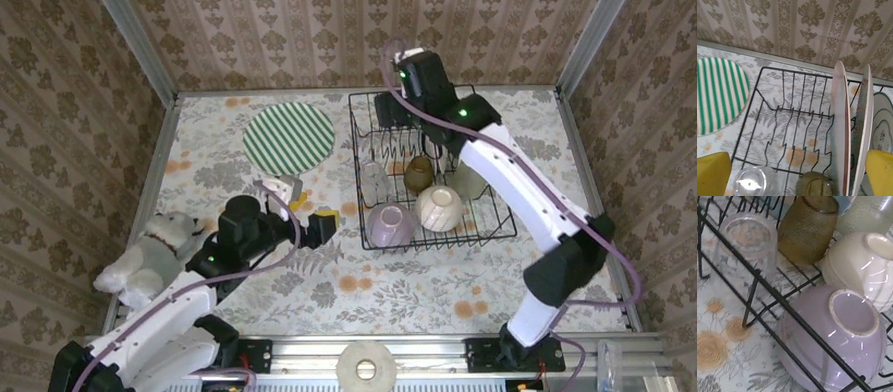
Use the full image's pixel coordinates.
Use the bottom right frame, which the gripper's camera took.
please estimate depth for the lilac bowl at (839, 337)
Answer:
9.9 inches
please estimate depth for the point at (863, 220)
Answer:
16.3 inches
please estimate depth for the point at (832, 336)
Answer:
10.0 inches
